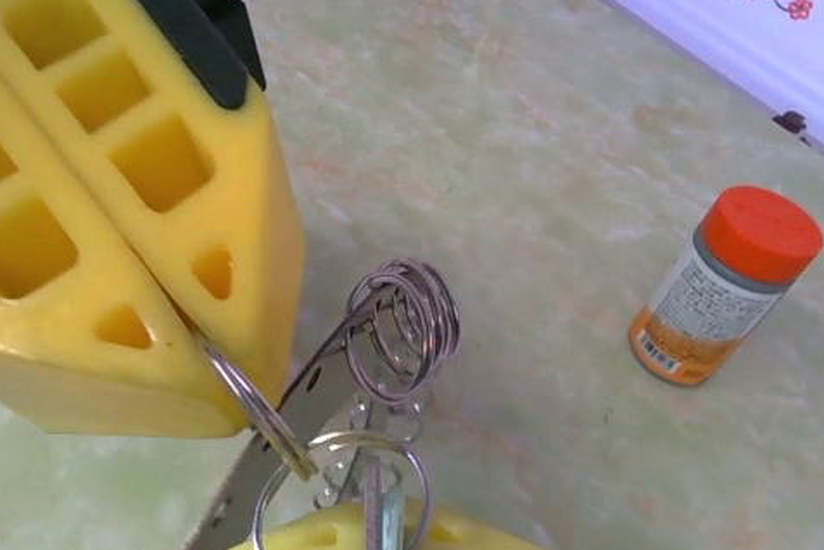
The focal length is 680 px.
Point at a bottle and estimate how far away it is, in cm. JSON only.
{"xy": [755, 237], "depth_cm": 31.3}
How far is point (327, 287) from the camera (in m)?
0.40
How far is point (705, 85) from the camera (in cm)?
63.2
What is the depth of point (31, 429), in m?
0.32
